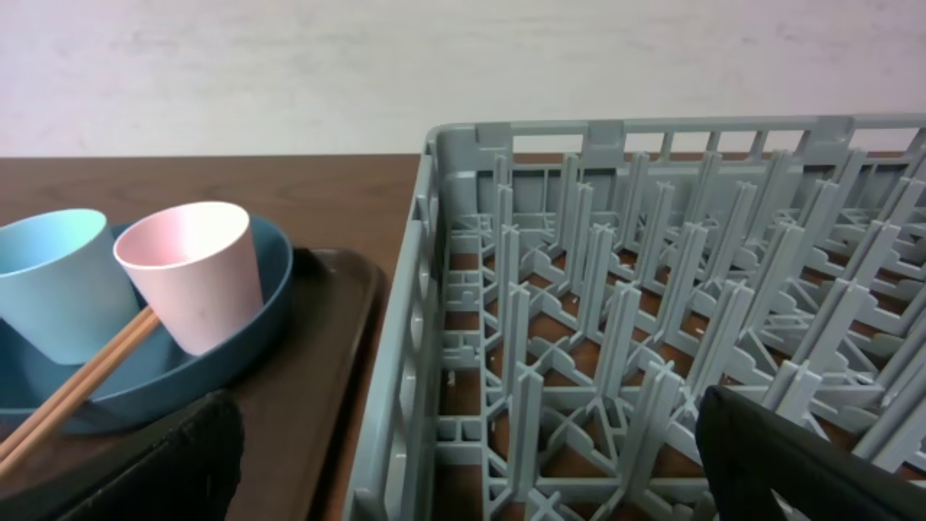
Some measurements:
The gap from the gripper tips to the blue cup is around 0.296 m.
